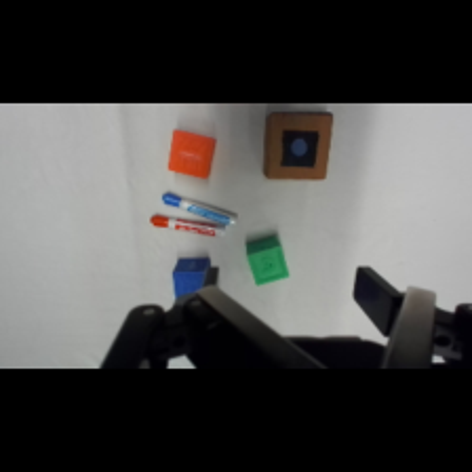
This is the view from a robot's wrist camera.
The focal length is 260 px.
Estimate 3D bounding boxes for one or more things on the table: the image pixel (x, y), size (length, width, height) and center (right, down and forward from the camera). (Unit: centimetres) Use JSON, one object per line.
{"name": "green cube", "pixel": [266, 258], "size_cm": [6.7, 5.6, 4.7], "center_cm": [5.1, 3.8, 43.3]}

